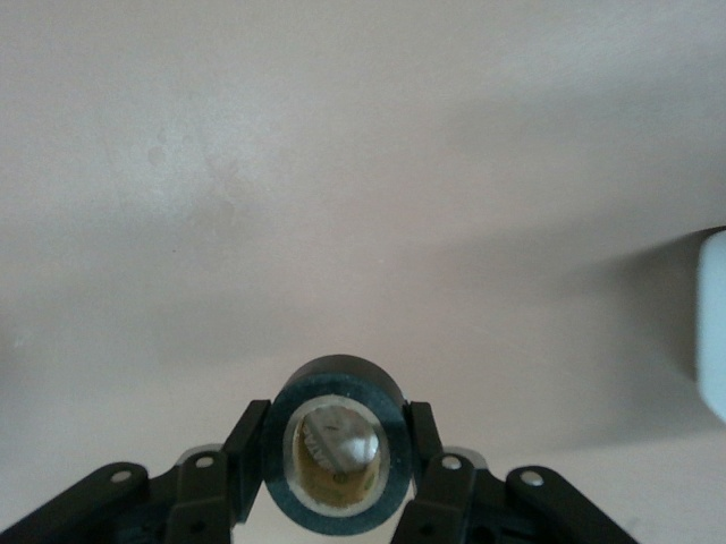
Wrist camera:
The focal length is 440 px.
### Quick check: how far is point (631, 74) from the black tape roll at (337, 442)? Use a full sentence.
The vector from point (631, 74) to the black tape roll at (337, 442) has a length of 28.8 centimetres.

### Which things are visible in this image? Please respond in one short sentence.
A roll of dark tape, a pair of black gripper fingers, a pale surface and part of a light-blue object are visible.

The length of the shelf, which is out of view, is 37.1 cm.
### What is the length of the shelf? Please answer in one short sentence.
The length of the shelf is 37.1 cm.

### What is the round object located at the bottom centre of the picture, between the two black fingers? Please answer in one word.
Tape

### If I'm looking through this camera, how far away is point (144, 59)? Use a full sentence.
From the lens, point (144, 59) is about 30.2 centimetres away.

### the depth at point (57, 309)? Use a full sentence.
Point (57, 309) lies at roughly 37.2 centimetres from the camera.

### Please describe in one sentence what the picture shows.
The picture shows a black robotic gripper holding a roll of dark tape above a plain, pale surface, with a light-blue object partly visible at the right edge.

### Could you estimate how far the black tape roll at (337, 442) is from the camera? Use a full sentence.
The scene depth at the black tape roll at (337, 442) is 15.5 centimetres.

